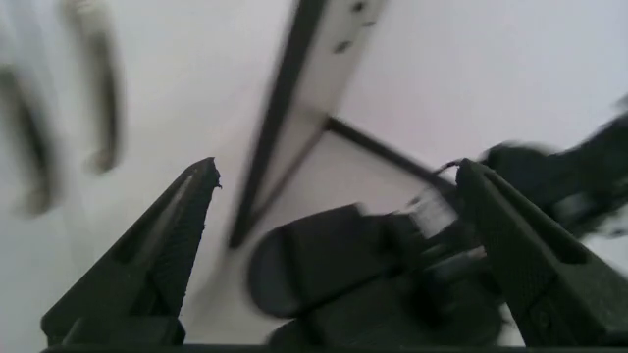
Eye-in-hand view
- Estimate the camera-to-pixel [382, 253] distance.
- 32.6 cm.
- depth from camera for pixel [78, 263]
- 25.9 cm.
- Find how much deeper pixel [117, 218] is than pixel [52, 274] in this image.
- 5.1 cm.
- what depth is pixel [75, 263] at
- 25.7 cm.
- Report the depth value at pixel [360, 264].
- 32.2 cm.
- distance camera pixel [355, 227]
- 35.0 cm.
